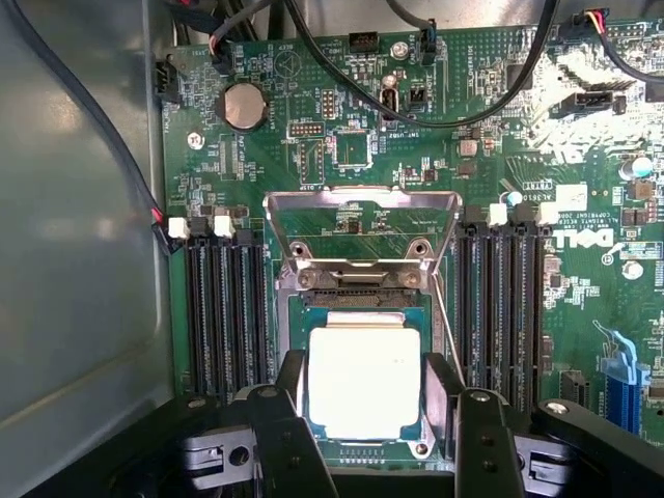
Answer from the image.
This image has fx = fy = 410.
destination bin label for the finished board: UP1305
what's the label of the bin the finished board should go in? it should go in the bin labelled UP1305.
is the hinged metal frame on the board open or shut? it's flipped up, so it's open.
Is the distance from the camera to the socket at x=311, y=278 smaller than the distance from the camera to the cpu at x=362, y=380? (Y/N) N
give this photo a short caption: robot gripper over a green dell motherboard
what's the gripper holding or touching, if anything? its fingers are on either side of a bright square chip, but it's not clear if they're actually touching it.
